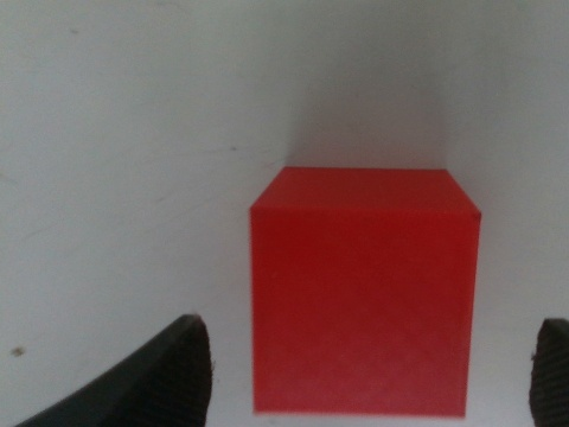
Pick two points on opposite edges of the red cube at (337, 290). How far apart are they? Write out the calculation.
True size ≈ 4.5 cm
Opposite edges: (252, 289), (474, 294)
Apparent size = sqrt((474 - 252)^2 + (294 - 289)^2) = 222 px
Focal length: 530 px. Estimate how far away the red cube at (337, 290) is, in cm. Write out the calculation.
Distance from the camera = focal length * true size / apparent size = 530 * 4.5 / 222 = 10.7 cm
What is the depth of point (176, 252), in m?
0.162
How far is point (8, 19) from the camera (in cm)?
15.0
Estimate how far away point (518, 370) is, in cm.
16.7
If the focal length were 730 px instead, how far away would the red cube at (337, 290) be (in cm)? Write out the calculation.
Distance from the camera = focal length * true size / apparent size = 730 * 4.5 / 222 = 14.8 cm
